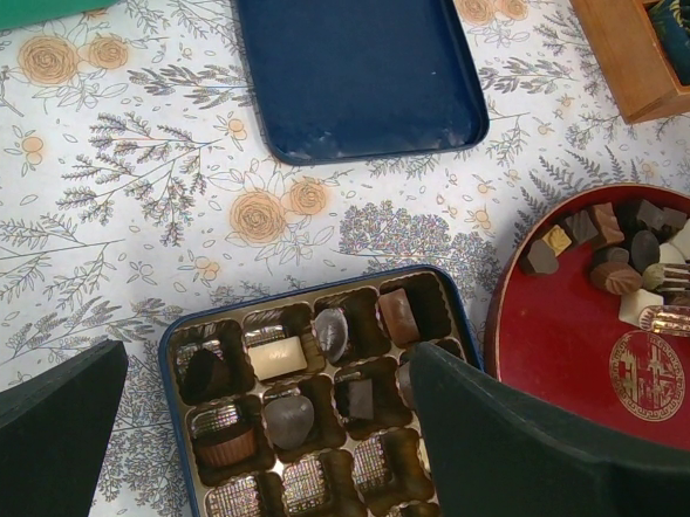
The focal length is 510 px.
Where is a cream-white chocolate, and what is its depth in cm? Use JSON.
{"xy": [278, 359], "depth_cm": 31.3}
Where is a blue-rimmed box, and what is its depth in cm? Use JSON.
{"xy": [329, 497], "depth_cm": 31.4}
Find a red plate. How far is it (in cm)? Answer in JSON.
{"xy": [629, 377], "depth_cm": 38.6}
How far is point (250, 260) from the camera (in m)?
0.346
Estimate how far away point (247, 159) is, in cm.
36.2
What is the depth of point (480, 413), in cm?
9.9
